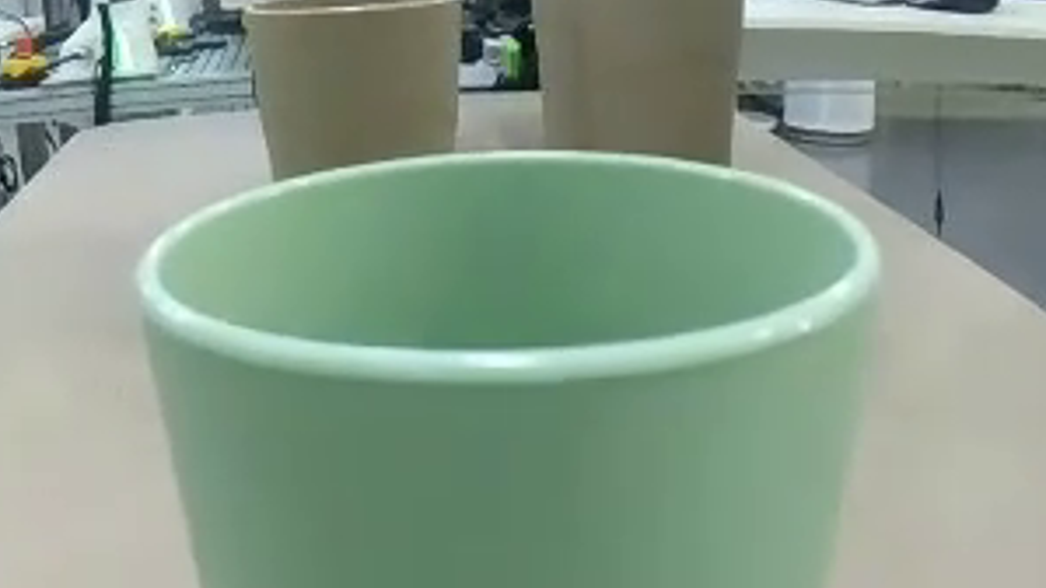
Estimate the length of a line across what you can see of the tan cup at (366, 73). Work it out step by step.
True size: about 7.8 cm
Edge pixels: (258, 91), (455, 60)
Size in the image = sqrt((455 - 258)^2 + (91 - 60)^2) = 199 px
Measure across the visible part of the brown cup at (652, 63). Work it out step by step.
True size: about 8.0 cm
Edge pixels: (585, 63), (739, 63)
Size in the image = 739 - 585 = 154 px
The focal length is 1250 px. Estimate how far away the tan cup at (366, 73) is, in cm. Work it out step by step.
Distance = focal length * true size / size in the image = 1250 * 7.8 / 199 = 49.0 cm
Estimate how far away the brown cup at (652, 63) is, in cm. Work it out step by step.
Distance = focal length * true size / size in the image = 1250 * 8.0 / 154 = 64.9 cm
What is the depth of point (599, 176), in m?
0.185
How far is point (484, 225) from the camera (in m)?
0.190
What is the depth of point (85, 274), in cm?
71.5
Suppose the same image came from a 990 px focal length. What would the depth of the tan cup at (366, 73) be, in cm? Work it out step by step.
Distance = focal length * true size / size in the image = 990 * 7.8 / 199 = 38.8 cm
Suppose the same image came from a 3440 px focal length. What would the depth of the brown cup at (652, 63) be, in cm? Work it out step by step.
Distance = focal length * true size / size in the image = 3440 * 8.0 / 154 = 178.7 cm
